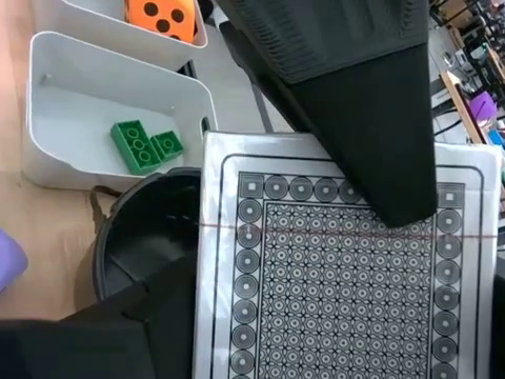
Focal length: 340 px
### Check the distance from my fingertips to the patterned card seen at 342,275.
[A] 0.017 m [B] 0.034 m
B

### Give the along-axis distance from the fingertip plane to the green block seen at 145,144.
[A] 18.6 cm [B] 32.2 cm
B

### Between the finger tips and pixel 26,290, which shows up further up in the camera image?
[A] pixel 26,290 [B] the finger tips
B

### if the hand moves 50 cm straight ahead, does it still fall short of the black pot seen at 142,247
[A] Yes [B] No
B

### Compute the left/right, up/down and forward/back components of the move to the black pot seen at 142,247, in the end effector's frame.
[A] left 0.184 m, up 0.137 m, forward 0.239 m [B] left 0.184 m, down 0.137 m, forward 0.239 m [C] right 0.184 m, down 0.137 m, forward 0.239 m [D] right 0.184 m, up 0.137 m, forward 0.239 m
B

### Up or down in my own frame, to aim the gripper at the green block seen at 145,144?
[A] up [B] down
B

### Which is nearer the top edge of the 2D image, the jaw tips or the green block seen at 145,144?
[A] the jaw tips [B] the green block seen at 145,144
B

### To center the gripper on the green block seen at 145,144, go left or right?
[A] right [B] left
B

